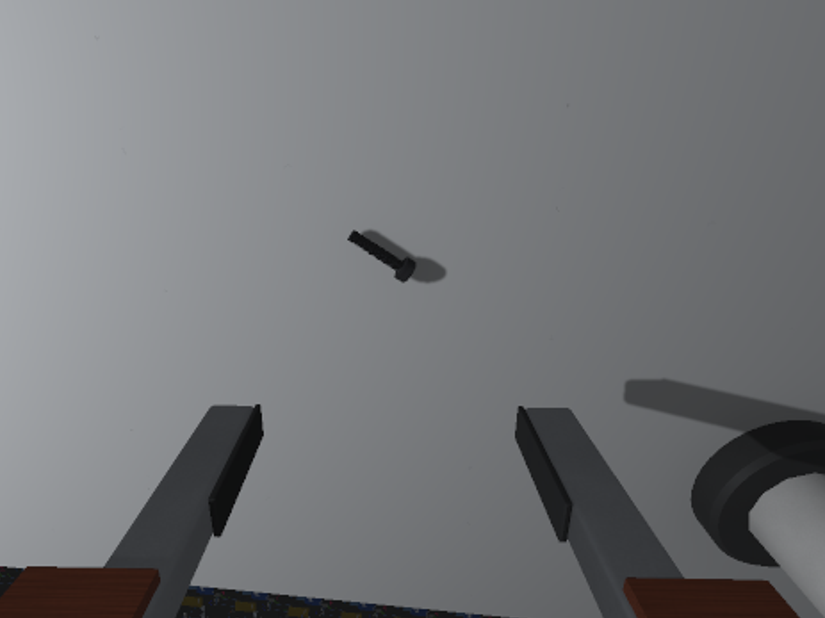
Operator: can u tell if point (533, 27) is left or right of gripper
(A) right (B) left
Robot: A
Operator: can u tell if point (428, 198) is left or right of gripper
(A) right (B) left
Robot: A
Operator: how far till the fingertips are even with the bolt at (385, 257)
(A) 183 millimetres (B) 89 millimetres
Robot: B
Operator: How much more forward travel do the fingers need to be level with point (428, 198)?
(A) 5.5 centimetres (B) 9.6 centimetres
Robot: B
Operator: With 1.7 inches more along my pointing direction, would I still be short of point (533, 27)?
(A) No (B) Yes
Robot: B
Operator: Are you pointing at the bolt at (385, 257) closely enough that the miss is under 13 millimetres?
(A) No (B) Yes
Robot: A
